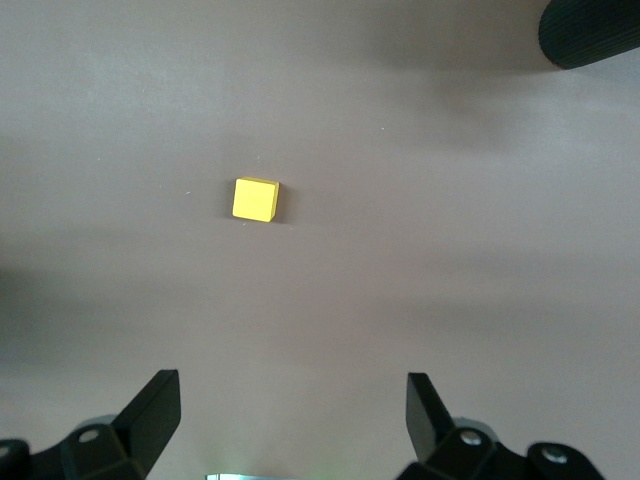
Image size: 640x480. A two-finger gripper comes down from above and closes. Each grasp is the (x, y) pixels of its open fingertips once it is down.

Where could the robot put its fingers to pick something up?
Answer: [[232, 193], [283, 202]]

